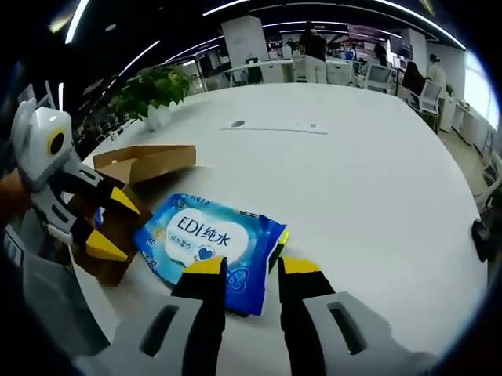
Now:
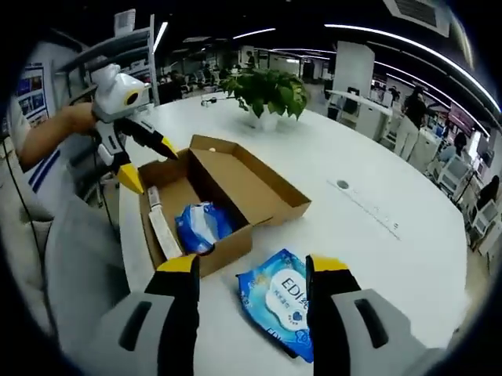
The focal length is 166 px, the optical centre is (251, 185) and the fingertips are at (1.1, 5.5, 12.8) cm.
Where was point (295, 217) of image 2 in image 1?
[188, 169]
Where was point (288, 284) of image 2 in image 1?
[184, 223]
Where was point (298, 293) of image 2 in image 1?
[197, 227]
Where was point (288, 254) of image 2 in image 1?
[178, 197]
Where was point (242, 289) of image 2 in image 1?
[142, 249]
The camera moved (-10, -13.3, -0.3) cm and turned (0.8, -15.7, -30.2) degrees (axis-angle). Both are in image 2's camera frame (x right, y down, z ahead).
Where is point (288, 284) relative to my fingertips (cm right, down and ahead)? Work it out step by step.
Match in image 1: (184, 223)
Lens distortion: too large to triangulate
Depth by eye ≈ 21.0 cm
Right of the camera ≈ 5.4 cm
Down from the camera ≈ 14.9 cm
From the fingertips = (right, down, depth) - fingertips = (5.4, 14.9, 21.0) - (1.1, 5.5, 12.8) = (4.3, 9.4, 8.2) cm
Between the fingers? no
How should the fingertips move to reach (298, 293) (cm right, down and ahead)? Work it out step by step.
Match in image 1: (197, 227)
Lens distortion: too large to triangulate
Depth by eye ≈ 19.8 cm
Right of the camera ≈ 6.8 cm
Down from the camera ≈ 15.9 cm
From the fingertips = (right, down, depth) - fingertips = (6.8, 15.9, 19.8) - (1.1, 5.5, 12.8) = (5.7, 10.4, 7.0) cm
Between the fingers? no
